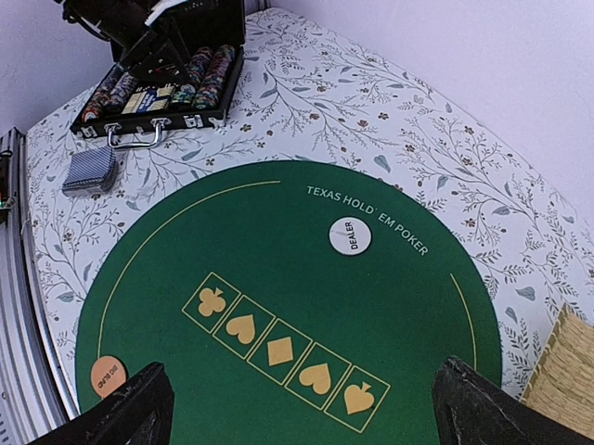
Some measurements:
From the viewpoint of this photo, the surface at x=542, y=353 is twenty-four centimetres away.
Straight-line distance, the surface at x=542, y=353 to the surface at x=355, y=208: twenty-eight centimetres.
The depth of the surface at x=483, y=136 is forty-four centimetres.
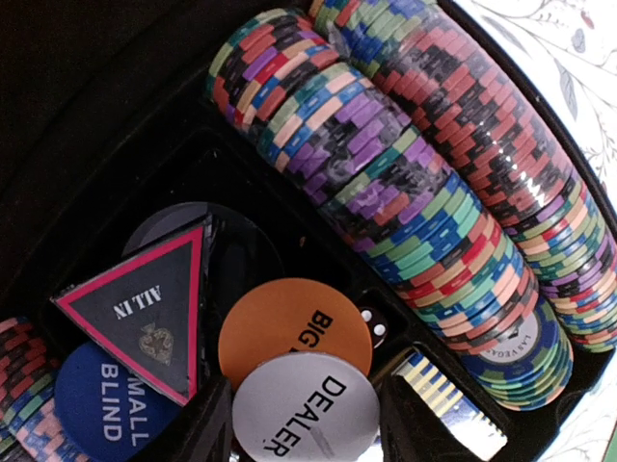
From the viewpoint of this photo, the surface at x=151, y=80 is eight centimetres away.
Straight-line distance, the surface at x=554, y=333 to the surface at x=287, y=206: ten centimetres.
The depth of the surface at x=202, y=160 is eleven centimetres.
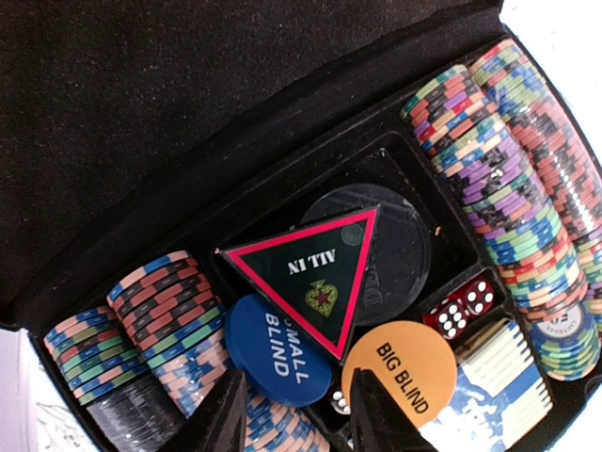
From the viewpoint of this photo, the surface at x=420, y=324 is twelve centimetres away.
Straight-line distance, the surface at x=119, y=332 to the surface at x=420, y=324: twelve centimetres.
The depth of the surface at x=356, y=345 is twelve centimetres.
